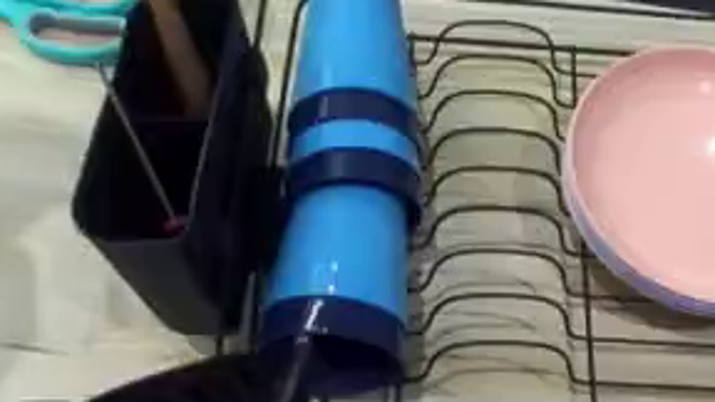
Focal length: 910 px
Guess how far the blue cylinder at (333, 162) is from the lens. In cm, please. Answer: 48.0
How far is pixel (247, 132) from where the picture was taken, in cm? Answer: 50.4
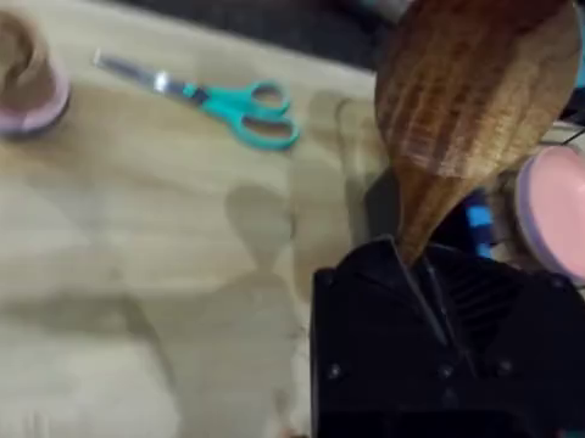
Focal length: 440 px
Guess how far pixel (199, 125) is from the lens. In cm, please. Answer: 44.9
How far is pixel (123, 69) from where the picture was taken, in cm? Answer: 43.0
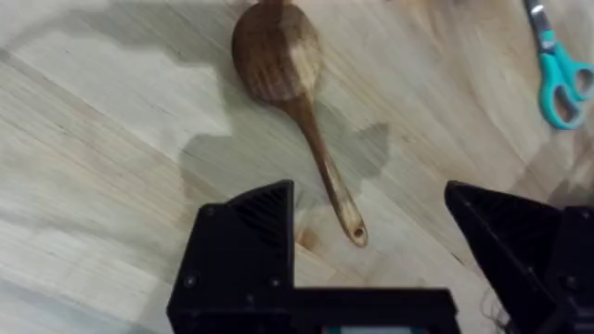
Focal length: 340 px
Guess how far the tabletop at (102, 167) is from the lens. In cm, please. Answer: 25.3
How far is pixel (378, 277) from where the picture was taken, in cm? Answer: 37.1
